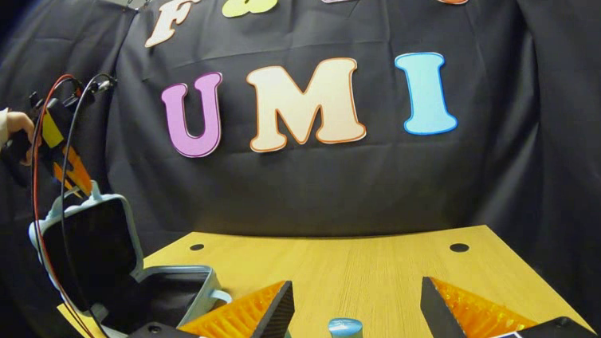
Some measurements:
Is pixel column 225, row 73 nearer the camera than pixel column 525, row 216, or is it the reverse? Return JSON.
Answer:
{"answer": "pixel column 525, row 216"}
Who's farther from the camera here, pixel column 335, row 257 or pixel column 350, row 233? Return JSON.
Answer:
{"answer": "pixel column 350, row 233"}
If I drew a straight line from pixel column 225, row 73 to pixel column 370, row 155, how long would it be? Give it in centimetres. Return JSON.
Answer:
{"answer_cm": 62.5}
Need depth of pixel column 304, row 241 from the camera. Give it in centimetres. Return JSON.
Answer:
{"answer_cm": 81.1}
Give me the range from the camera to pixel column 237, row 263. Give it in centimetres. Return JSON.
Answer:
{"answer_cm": 71.3}
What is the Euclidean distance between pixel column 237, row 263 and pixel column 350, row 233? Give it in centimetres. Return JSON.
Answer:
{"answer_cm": 37.8}
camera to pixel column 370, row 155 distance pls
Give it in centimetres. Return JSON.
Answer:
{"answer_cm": 75.5}
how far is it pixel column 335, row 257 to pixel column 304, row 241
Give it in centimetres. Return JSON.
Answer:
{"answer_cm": 15.7}
